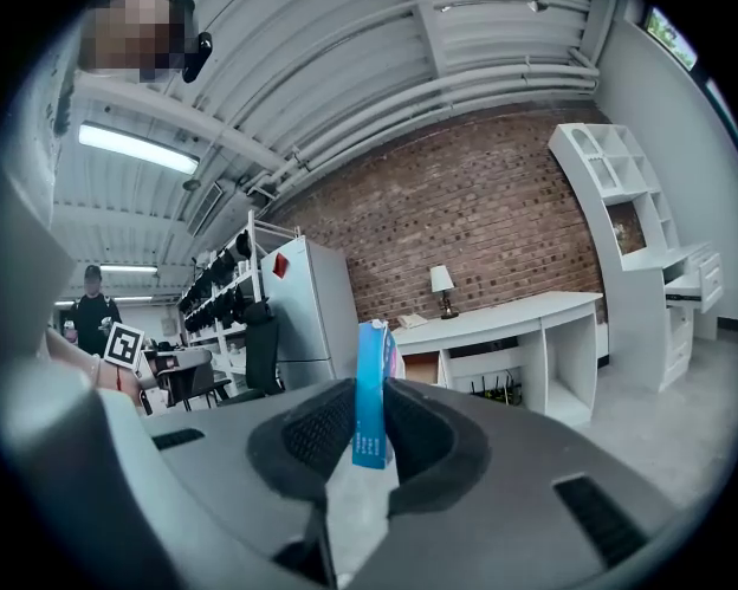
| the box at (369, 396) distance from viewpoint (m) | 0.10 |
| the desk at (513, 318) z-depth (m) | 0.70 |
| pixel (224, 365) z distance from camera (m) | 1.66 |
